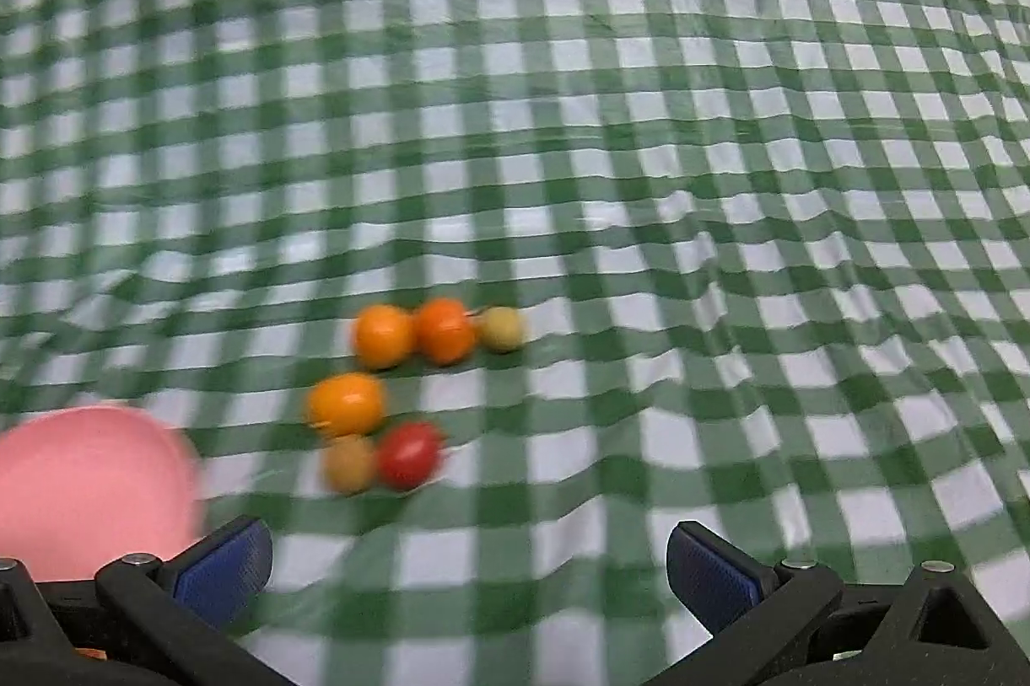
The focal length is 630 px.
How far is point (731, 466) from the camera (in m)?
0.291
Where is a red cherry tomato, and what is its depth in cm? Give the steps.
Position in the image: (408, 452)
Edges: (409, 422), (409, 489)
Size in pixels = 489 − 422 = 67 px
Real size ≈ 3.2 cm
Distance = focal length × real size / size in pixels = 630 × 3.2 / 67 = 30.1 cm
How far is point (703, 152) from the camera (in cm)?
49.0
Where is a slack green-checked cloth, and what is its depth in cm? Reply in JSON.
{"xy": [783, 109], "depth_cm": 48.0}
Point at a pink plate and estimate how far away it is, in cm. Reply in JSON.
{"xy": [76, 490], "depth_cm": 30.4}
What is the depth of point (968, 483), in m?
0.241
